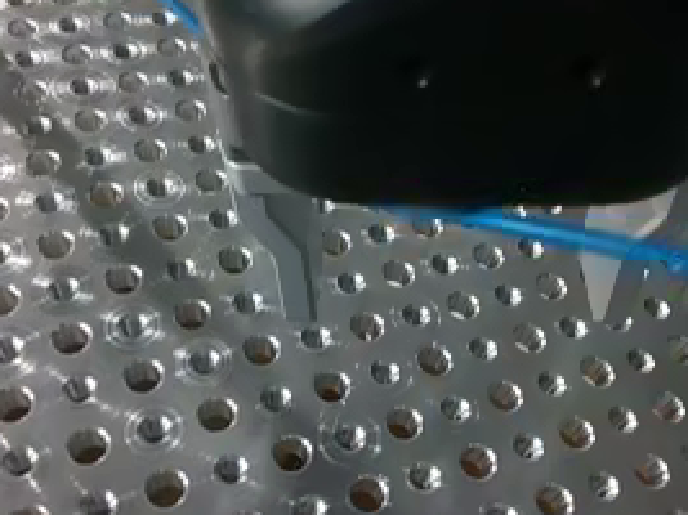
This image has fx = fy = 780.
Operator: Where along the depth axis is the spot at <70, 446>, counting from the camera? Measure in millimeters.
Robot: ~181 mm
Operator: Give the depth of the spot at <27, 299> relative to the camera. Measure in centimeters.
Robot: ~20 cm
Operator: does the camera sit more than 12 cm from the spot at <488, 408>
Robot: Yes
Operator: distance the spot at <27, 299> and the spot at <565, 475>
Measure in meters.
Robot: ~0.14 m
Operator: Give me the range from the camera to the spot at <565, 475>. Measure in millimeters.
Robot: ~190 mm
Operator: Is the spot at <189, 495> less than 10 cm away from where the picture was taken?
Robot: No
